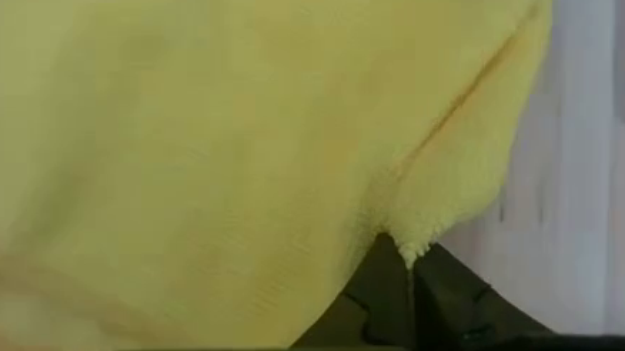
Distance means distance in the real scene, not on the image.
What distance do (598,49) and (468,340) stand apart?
0.842 feet

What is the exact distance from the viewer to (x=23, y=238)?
0.117m

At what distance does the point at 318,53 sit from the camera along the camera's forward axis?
0.151m

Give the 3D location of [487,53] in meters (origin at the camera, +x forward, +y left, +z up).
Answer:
(0.137, -0.053, 0.037)

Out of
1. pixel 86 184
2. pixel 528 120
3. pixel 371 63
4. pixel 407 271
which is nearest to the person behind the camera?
pixel 407 271

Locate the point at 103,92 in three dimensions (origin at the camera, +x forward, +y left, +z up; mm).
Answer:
(129, 56, 22)

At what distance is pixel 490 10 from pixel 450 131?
0.042 metres

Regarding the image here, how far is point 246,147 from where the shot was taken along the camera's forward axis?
5.63 inches

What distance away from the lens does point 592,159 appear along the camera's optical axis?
236 millimetres

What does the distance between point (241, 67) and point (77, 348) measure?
3.49 inches

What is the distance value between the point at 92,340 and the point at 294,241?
0.192 feet

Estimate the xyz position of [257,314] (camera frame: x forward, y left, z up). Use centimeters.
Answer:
(13.7, 1.6, -4.1)

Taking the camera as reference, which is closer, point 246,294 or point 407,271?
point 407,271

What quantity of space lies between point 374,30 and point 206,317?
0.102 m

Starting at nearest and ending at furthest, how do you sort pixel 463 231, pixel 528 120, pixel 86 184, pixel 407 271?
pixel 407 271 → pixel 86 184 → pixel 463 231 → pixel 528 120

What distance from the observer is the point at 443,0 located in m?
0.147

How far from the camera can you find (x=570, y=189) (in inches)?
8.85

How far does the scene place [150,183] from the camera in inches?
5.18

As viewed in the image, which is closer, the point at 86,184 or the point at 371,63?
the point at 86,184

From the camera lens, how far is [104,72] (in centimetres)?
13.0

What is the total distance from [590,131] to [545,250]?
7.6 centimetres

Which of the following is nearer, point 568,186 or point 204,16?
point 204,16

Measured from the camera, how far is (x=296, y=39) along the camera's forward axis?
0.150 m
